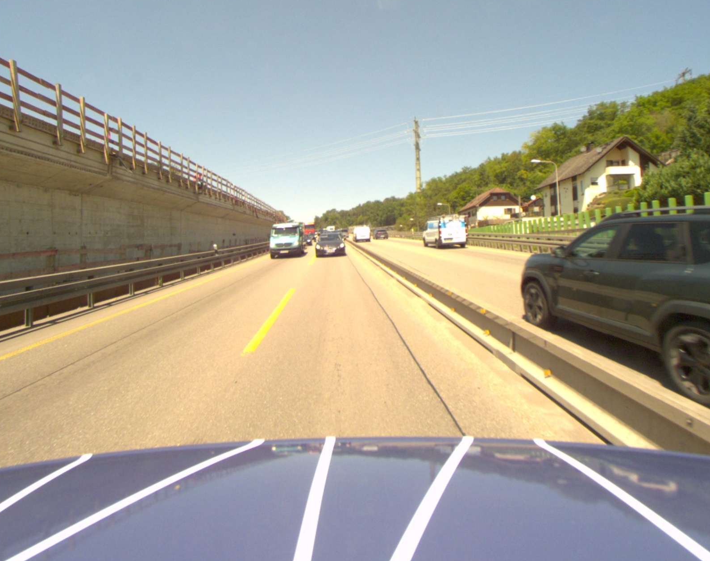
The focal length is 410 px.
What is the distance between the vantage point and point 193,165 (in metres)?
22.7

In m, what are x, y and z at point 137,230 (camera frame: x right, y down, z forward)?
(-10.30, -2.36, 18.36)

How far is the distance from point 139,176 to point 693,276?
59.0 ft

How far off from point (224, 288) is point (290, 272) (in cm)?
457

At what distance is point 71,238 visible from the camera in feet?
44.5

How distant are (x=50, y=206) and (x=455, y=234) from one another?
66.3ft

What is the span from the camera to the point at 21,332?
24.2 feet

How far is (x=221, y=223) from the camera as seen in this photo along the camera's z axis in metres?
33.1

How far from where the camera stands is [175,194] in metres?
20.3

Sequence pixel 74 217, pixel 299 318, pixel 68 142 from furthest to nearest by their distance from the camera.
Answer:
pixel 74 217
pixel 68 142
pixel 299 318

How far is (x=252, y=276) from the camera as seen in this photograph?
1641 cm

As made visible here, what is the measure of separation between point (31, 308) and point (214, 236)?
24.9m

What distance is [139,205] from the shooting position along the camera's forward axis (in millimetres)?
18449

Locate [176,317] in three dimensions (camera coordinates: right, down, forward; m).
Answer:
(-3.80, 0.75, 8.46)

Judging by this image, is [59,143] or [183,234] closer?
[59,143]

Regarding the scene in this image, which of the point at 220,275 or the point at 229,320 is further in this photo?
the point at 220,275

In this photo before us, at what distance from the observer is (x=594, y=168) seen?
2223 inches

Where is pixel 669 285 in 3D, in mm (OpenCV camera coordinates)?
(2586, 23, 3566)

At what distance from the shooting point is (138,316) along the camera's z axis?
8.79 metres

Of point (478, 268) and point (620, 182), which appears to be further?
point (620, 182)

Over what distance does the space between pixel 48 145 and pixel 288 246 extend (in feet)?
49.8

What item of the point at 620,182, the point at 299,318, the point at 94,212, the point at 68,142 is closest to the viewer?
the point at 299,318

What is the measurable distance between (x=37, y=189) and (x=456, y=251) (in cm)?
2095
